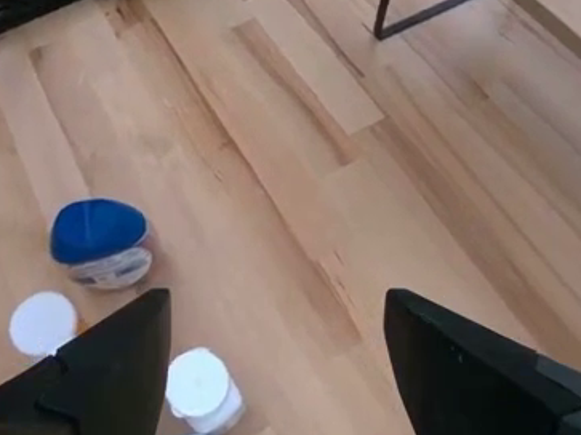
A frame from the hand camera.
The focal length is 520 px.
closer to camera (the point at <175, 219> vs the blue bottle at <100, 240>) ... the blue bottle at <100, 240>
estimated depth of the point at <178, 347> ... 40 centimetres
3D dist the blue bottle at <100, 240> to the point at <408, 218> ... 26 centimetres
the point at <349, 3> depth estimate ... 57 centimetres
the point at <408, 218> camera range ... 46 centimetres
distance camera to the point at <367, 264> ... 44 centimetres
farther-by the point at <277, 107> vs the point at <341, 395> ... 12 centimetres
